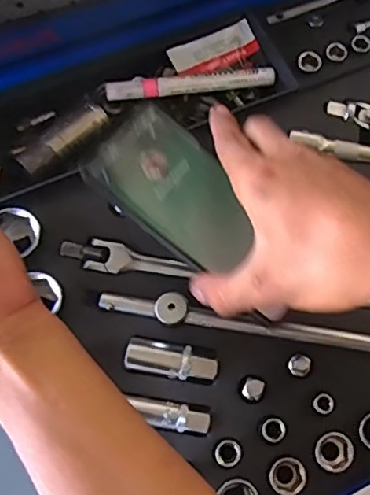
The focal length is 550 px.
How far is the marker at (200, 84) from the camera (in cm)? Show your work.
Edges: (103, 92), (276, 76)
Physical size parallel to the image plane: about 14.2 cm
Size in pixels = sqrt((276 - 103)^2 + (92 - 76)^2) = 174 px
Depth = focal length * physical size / size in pixels = 550 * 14.2 / 174 = 44.9 cm
